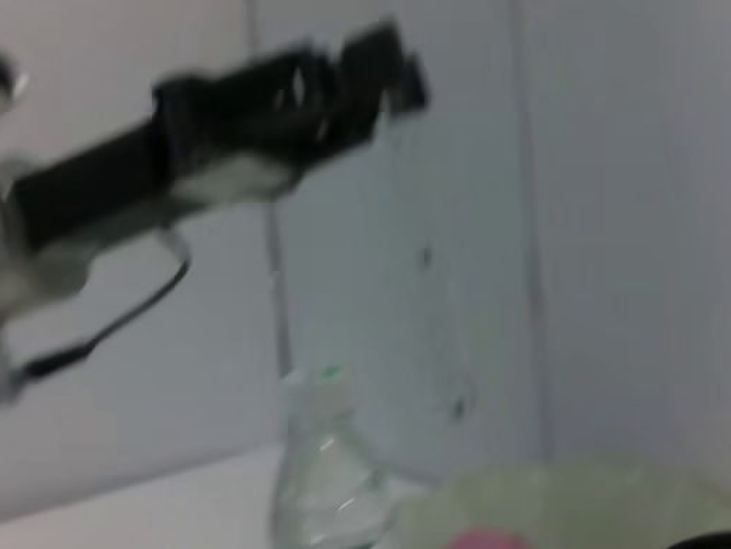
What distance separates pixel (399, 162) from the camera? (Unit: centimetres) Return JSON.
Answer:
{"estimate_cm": 77.8}
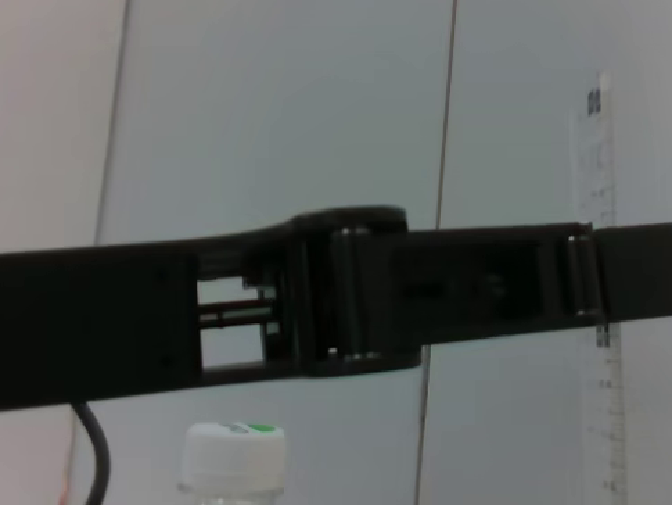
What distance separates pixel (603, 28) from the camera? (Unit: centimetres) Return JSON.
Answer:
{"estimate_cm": 49.5}
